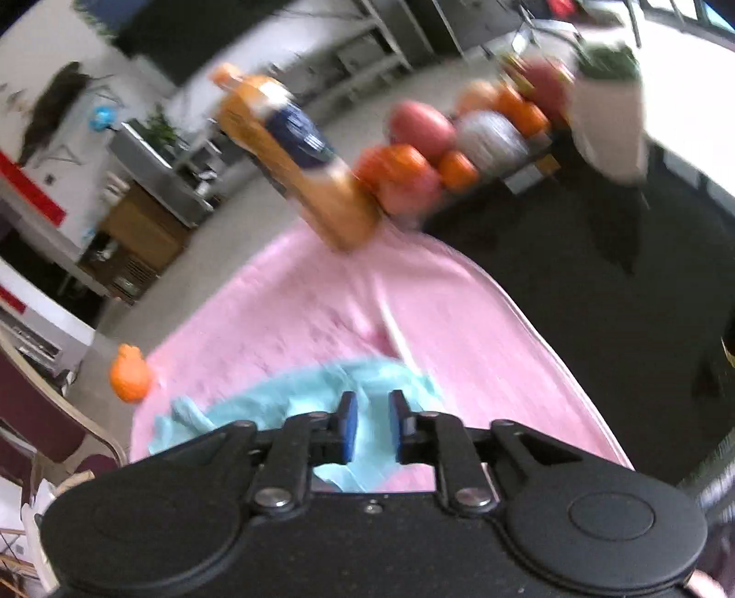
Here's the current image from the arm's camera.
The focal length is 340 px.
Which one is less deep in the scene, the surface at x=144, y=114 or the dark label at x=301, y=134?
the dark label at x=301, y=134

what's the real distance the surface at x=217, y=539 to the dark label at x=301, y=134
approx. 39.4 centimetres

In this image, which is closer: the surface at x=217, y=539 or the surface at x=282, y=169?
the surface at x=217, y=539

